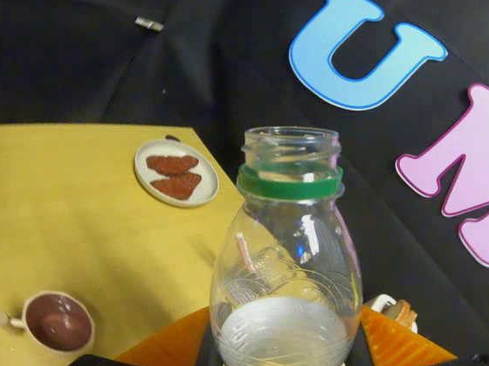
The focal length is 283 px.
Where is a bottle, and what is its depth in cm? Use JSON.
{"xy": [286, 277], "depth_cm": 8.8}
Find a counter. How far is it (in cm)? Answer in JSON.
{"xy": [55, 215], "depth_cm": 34.8}
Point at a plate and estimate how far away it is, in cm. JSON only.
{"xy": [200, 162], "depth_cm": 68.4}
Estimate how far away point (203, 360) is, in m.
0.084
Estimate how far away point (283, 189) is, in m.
0.086
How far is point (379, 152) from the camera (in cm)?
54.5
